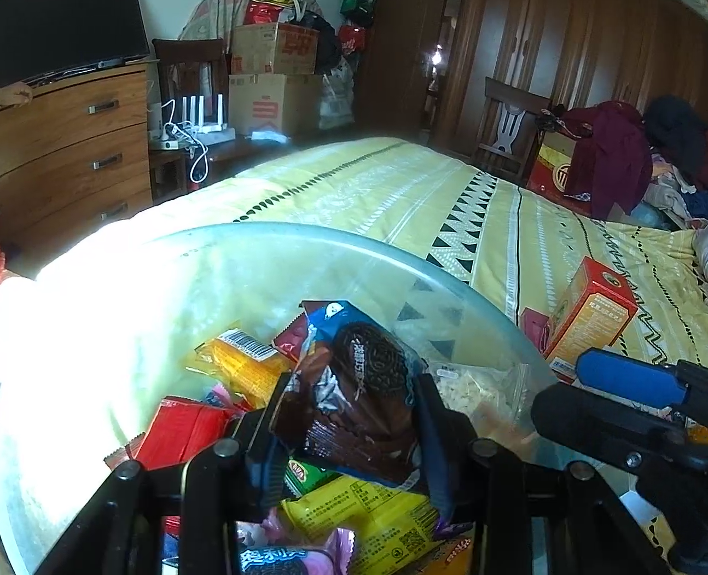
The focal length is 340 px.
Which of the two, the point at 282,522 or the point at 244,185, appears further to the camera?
the point at 244,185

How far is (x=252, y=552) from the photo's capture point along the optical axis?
0.121m

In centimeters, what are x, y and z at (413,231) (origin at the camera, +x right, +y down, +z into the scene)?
(11.0, -10.3, 60.7)

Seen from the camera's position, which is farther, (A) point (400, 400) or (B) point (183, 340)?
(B) point (183, 340)

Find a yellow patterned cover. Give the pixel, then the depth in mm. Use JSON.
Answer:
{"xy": [410, 191], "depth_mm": 773}

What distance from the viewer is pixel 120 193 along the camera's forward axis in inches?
34.29

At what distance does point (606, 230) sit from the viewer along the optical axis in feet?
3.348

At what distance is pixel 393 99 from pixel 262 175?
1973 mm

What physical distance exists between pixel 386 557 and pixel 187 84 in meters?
1.694

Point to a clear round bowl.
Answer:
(301,235)

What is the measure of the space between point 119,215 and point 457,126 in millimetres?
1875

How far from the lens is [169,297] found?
0.336 meters

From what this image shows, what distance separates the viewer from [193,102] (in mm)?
1141

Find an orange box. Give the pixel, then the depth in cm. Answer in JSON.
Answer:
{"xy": [591, 317], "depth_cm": 31.5}

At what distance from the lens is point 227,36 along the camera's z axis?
4.103 feet

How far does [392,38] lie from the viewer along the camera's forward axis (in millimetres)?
2002

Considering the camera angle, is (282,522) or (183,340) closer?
(282,522)

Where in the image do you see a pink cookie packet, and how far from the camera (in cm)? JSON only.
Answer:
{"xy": [295, 574], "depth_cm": 11.8}

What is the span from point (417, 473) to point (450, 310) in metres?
0.185

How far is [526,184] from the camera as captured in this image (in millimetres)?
1593

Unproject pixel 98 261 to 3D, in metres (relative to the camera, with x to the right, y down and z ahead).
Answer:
(-0.363, -0.042, 0.380)
